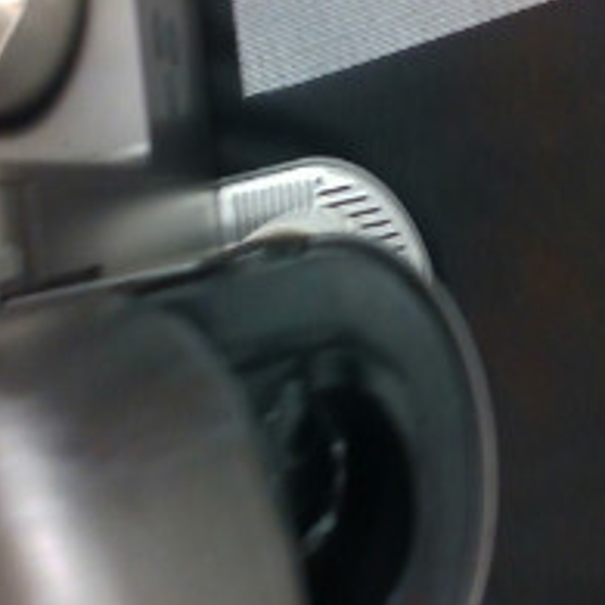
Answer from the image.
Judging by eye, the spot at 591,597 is 0.48 metres from the camera.
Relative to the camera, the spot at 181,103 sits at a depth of 0.42 metres.
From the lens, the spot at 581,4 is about 0.45 metres away.
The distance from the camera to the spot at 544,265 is 0.47 metres.
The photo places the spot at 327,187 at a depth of 0.46 metres.
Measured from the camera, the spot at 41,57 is 0.35 metres away.
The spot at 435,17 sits 0.47 metres from the camera.
